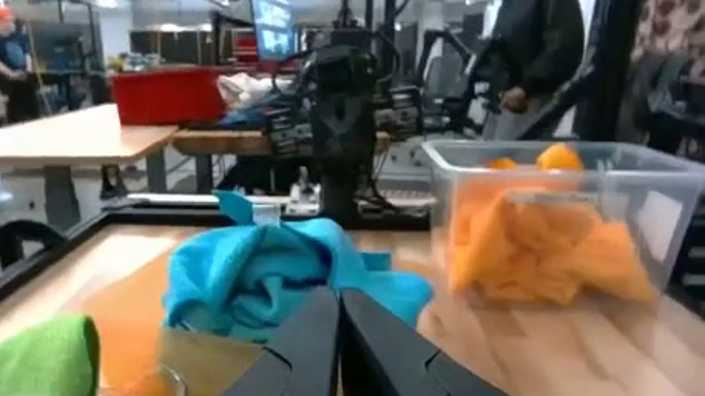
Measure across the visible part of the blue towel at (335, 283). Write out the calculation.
Physical span ≈ 19.4 cm
Opposite edges: (172, 254), (427, 300)
Apparent span = √((427 − 172)² + (300 − 254)²) = 259 px
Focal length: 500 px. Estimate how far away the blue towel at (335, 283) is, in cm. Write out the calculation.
Depth = focal length × physical span / apparent span = 500 × 19.4 / 259 = 37.5 cm
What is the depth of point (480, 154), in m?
0.620
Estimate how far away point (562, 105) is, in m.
0.683
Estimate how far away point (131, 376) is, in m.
0.387
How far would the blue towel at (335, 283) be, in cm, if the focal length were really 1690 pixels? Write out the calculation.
Depth = focal length × physical span / apparent span = 1690 × 19.4 / 259 = 126.6 cm
